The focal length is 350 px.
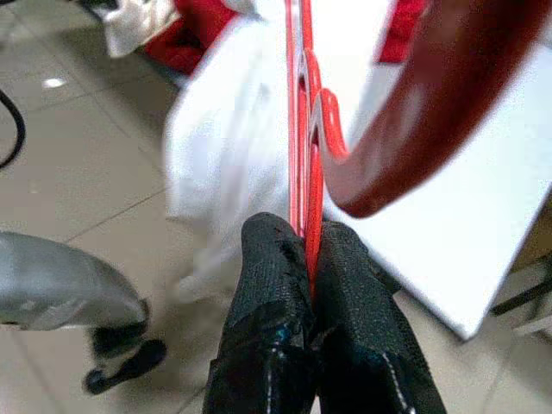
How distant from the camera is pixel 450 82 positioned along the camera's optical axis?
0.054 m

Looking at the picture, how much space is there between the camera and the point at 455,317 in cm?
30.6

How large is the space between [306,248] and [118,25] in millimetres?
429

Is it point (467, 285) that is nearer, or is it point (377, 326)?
point (377, 326)

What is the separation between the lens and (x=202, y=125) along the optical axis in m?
0.359

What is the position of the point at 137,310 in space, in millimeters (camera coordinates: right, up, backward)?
(-231, -175, -573)

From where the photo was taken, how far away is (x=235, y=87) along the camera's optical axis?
0.337m

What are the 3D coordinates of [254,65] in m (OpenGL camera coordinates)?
(-0.022, 0.129, -0.325)

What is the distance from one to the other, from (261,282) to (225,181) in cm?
32.3

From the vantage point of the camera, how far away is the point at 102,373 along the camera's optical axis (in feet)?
2.387

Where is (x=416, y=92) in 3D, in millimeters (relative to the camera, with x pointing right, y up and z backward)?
(23, 18, -57)

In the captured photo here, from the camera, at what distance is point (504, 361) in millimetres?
1055

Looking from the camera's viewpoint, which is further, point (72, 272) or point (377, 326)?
point (72, 272)

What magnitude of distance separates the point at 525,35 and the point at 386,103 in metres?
0.022

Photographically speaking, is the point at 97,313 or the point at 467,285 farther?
the point at 97,313

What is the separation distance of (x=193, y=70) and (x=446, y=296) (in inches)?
13.95

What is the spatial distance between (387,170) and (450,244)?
334mm

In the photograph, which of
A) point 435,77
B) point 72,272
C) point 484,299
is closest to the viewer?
point 435,77

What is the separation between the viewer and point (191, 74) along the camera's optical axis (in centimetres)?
40.2

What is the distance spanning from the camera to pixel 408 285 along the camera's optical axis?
318 mm

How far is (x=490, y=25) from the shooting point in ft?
0.173

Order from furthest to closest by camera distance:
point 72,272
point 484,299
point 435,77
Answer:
point 72,272, point 484,299, point 435,77
